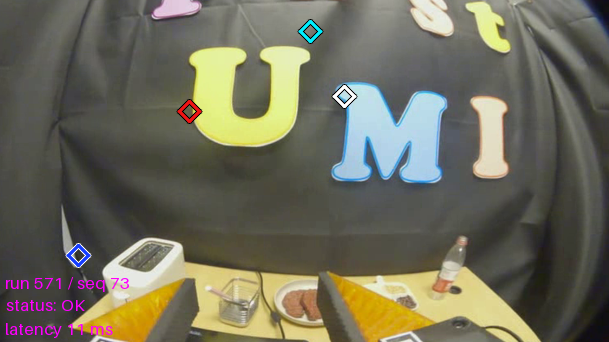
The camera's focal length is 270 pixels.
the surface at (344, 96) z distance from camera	73.4 centimetres
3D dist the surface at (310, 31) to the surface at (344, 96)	25.8 centimetres
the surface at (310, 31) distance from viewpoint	70.8 centimetres
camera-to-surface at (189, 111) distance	70.4 centimetres
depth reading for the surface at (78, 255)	75.3 centimetres
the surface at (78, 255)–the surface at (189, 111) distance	88.3 centimetres
